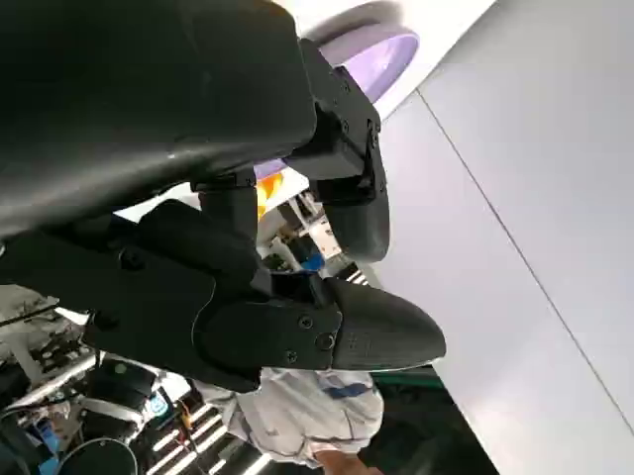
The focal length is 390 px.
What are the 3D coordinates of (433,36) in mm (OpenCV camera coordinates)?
(118, -217, 412)

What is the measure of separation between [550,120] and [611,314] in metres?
0.310

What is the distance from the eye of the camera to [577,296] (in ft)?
1.978

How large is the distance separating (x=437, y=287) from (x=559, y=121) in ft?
1.292

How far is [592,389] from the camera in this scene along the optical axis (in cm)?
66.0

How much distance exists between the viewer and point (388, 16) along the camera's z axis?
28.8 centimetres

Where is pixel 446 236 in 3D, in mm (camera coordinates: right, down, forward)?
(228, -6, 719)

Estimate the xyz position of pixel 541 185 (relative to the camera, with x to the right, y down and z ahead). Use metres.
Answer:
(0.316, -0.078, 0.560)

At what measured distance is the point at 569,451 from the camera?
76.6cm

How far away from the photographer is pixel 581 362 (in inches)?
25.65

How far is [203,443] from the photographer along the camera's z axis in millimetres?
2720

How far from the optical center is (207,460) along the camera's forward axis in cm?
272.3

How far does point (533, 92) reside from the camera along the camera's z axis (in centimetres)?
50.7

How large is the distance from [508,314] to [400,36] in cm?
60.7

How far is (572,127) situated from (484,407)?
2.133 feet

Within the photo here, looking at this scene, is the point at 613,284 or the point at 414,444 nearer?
the point at 613,284

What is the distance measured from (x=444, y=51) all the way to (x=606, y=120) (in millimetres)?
215

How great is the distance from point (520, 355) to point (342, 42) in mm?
704

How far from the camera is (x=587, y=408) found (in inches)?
26.96

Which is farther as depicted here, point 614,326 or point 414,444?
point 414,444

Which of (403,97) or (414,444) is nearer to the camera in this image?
(403,97)
